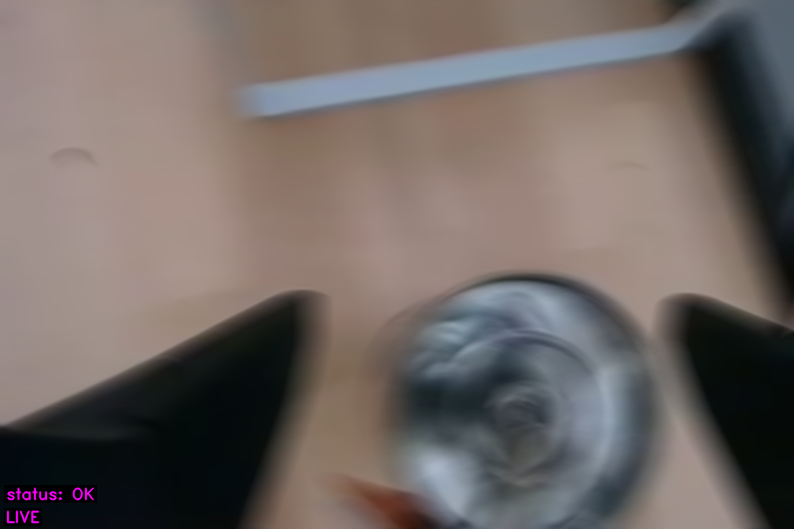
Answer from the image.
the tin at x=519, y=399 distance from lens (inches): 6
